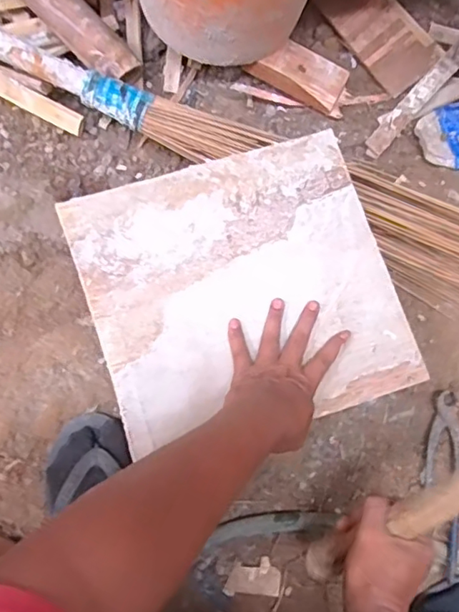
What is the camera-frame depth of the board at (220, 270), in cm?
60.8
